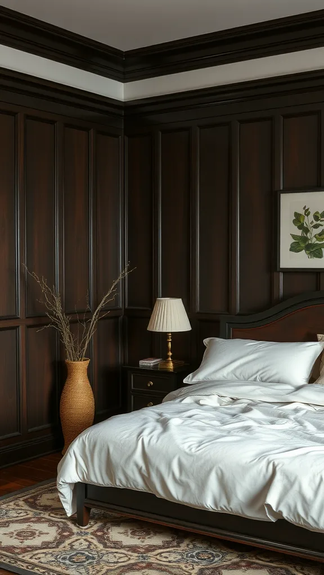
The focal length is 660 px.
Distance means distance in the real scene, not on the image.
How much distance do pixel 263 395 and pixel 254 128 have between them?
2130mm

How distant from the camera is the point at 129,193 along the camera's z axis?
5.75 m

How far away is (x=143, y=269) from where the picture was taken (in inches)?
223

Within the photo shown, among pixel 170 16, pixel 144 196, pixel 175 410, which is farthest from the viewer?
pixel 144 196

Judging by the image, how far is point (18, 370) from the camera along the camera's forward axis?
476 centimetres

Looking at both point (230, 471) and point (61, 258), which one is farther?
point (61, 258)

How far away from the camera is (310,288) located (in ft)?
15.7

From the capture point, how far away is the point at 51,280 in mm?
5027

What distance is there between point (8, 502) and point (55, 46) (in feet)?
10.5

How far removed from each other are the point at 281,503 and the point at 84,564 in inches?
38.3

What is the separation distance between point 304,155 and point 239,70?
83 cm

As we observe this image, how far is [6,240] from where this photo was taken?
15.2 ft

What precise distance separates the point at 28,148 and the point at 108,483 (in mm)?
2593

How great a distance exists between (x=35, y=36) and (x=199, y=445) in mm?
3157

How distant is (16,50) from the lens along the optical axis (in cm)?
458

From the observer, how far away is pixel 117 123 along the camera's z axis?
5.67 meters

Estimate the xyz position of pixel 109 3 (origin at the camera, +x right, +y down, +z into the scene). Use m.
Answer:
(-0.34, -1.88, 4.34)

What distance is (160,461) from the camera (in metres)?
3.16

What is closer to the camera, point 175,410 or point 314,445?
point 314,445

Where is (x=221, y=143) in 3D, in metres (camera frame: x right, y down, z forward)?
(0.47, -1.14, 5.19)

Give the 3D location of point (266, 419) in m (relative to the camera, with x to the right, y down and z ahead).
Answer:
(0.57, 0.72, 3.58)

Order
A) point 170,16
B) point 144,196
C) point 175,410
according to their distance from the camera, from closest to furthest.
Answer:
point 175,410 → point 170,16 → point 144,196
